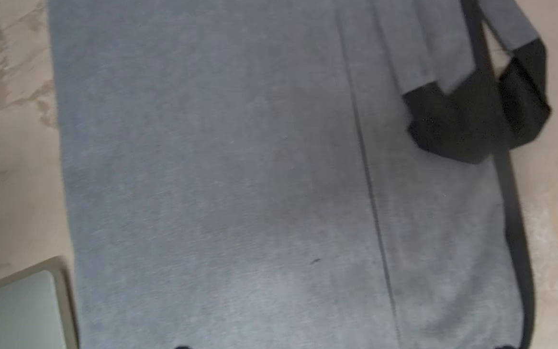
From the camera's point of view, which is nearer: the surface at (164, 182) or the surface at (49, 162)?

surface at (164, 182)

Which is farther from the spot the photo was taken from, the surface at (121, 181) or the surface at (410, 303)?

surface at (121, 181)

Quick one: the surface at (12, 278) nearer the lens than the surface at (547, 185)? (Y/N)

N

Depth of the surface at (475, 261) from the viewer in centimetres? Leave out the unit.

14.8

